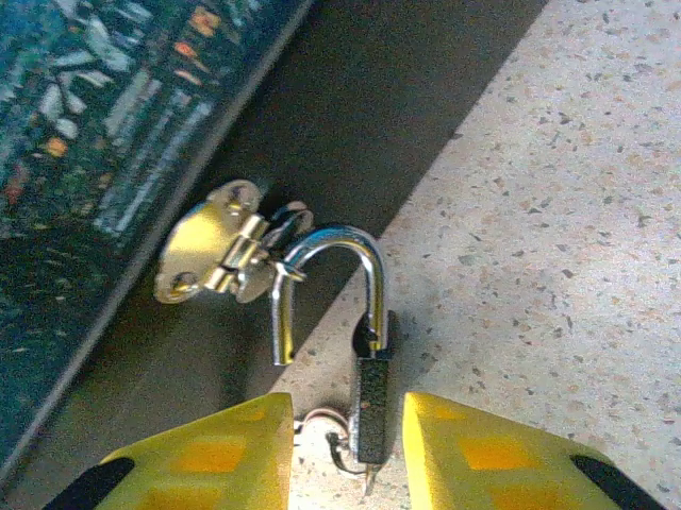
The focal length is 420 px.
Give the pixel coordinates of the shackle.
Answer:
[330,242]

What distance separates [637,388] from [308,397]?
0.09m

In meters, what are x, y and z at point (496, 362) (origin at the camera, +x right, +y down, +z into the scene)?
(0.044, 0.030, 0.119)

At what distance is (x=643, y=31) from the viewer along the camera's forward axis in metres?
0.12

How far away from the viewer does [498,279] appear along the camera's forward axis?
0.399 ft

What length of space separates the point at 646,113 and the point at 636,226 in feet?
0.10

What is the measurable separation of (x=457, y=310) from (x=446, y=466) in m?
0.07

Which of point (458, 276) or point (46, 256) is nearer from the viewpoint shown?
point (46, 256)

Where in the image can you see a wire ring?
(319, 427)

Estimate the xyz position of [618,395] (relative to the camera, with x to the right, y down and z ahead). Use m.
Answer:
(0.072, 0.036, 0.108)

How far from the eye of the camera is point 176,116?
6.0 cm

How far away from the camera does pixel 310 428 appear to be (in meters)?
0.14

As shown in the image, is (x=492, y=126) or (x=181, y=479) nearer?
(x=181, y=479)

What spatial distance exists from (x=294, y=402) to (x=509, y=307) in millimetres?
75

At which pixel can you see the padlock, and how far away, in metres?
(370,395), 0.110 metres

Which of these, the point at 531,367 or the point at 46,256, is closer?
the point at 46,256

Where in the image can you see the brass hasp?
[208, 255]

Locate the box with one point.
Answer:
[96,138]

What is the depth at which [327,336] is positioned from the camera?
0.454ft

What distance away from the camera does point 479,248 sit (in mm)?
124

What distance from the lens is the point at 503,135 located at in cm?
12.6

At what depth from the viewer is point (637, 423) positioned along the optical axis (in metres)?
0.11
